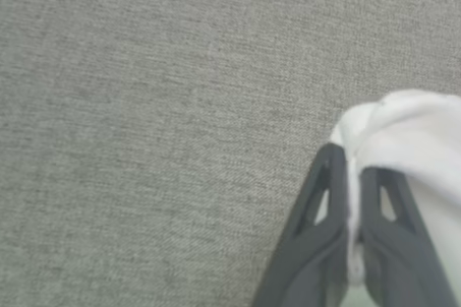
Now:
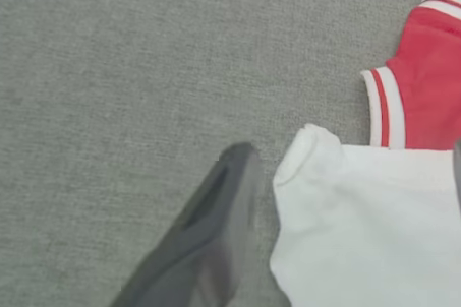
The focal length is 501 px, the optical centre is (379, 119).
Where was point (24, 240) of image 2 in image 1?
out of view
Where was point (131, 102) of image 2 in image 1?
out of view
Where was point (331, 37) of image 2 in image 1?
out of view
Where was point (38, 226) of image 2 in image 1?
out of view
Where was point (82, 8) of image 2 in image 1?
out of view
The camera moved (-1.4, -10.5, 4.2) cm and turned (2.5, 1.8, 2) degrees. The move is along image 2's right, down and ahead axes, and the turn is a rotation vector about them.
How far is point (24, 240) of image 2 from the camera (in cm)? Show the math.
In image 1: out of view, so can't triangulate
Depth by eye ≈ 16.4 cm
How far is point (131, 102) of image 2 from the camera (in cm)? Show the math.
In image 1: out of view, so can't triangulate
Depth by eye ≈ 20.5 cm
